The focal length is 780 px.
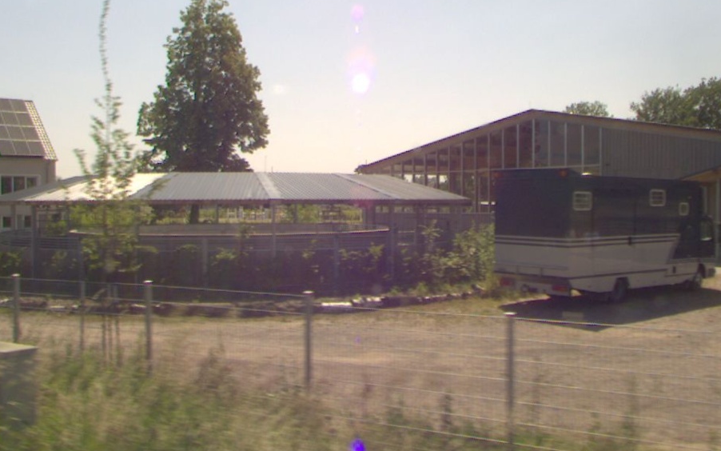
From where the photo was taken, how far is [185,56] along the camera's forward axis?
151 feet

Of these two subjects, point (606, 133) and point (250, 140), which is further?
point (250, 140)

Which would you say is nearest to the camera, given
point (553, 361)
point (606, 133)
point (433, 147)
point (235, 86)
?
point (553, 361)

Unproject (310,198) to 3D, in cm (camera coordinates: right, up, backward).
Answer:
(-151, 78, -2372)

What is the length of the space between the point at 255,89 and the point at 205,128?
4.93 m

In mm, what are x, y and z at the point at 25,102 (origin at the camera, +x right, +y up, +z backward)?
(-25872, 9099, -60198)

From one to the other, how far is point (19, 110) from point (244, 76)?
22.8m

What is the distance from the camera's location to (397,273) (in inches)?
945

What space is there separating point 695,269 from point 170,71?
31.6 meters

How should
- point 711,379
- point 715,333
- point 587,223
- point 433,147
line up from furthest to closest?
1. point 433,147
2. point 587,223
3. point 715,333
4. point 711,379

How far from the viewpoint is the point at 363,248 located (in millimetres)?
28389

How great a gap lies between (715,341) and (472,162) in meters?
41.3

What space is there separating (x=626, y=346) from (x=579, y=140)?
36.4 metres

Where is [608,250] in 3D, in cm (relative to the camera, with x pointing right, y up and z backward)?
(686, -66, -2180)

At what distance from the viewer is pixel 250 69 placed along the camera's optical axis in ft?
156

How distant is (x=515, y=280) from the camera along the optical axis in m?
22.1

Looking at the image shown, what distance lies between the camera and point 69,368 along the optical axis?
8.71m

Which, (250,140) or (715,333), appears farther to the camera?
(250,140)

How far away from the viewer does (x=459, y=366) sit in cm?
1405

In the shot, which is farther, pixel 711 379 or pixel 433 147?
pixel 433 147

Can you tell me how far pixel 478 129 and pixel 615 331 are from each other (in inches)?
1241

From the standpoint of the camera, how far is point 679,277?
79.9ft

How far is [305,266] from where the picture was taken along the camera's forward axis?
73.7ft
